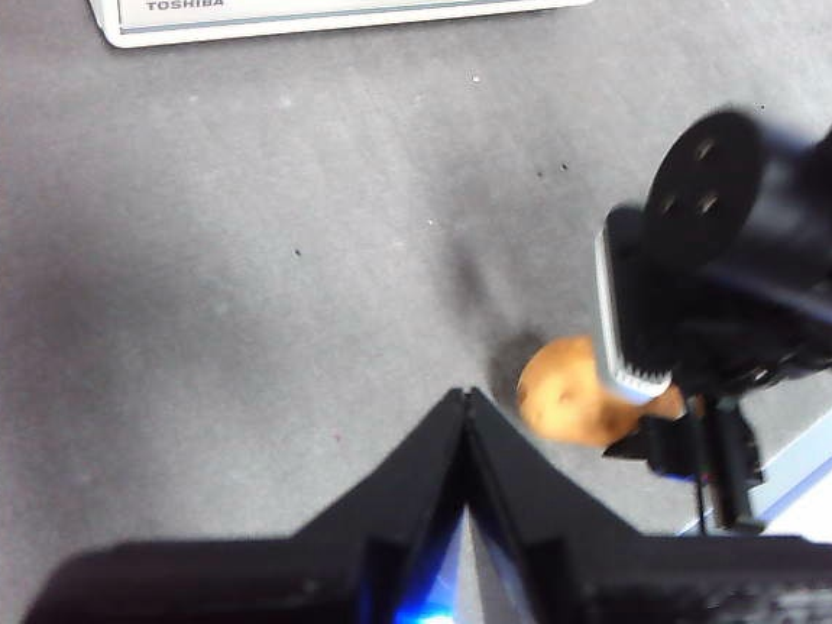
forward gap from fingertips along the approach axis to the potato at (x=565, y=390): 0.212 metres
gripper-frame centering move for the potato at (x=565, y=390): 0.055 metres to the right / 0.113 metres down
